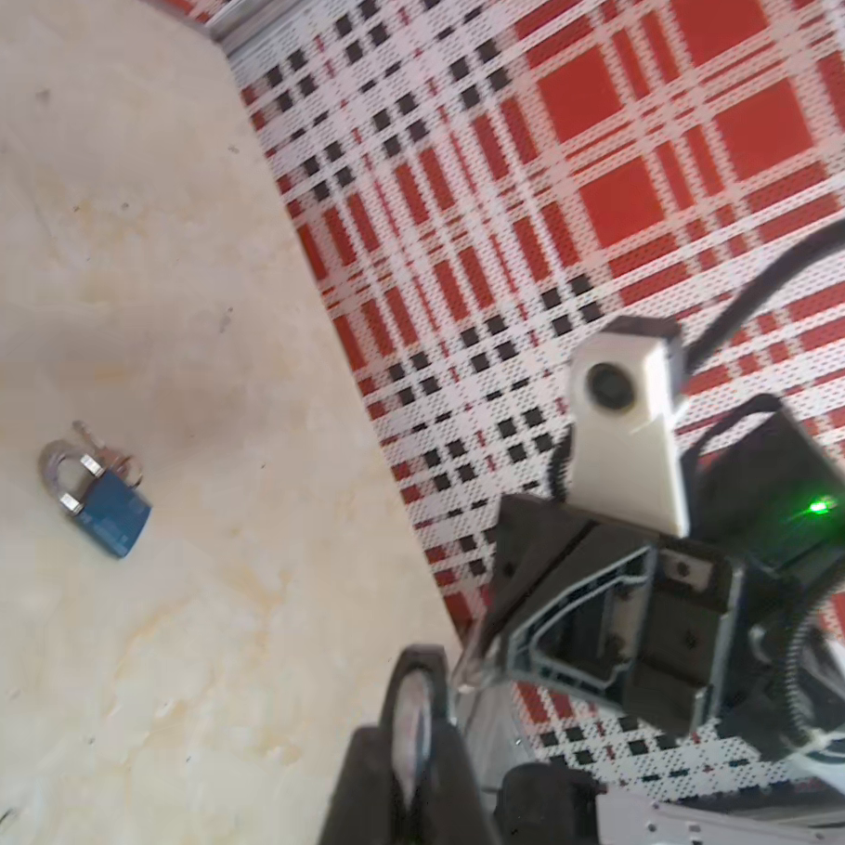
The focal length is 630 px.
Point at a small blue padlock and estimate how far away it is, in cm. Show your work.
Position in the image: (110, 511)
Edge pixels: (45, 450), (140, 533)
Span in the image = √((140 - 45)² + (533 - 450)²) = 126 px
Physical span ≈ 6.6 cm
Distance from the camera = focal length · physical span / span in the image = 630 · 6.6 / 126 = 33.0 cm
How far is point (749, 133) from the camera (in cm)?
61.6
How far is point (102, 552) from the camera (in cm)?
35.0
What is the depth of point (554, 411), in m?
0.722
